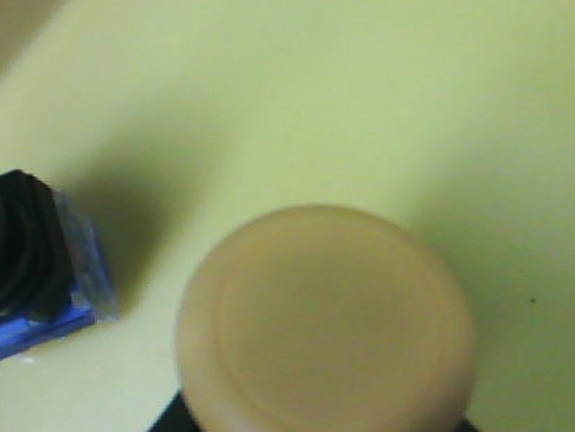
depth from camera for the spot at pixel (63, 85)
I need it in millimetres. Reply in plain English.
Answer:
The depth is 206 mm.
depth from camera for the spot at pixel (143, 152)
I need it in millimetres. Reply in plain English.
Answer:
The depth is 196 mm.
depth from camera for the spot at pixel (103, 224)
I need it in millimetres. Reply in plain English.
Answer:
The depth is 191 mm.
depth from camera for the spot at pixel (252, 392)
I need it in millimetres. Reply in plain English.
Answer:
The depth is 74 mm.
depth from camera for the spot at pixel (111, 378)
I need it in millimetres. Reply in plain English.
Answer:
The depth is 178 mm.
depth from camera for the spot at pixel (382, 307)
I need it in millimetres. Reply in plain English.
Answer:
The depth is 77 mm.
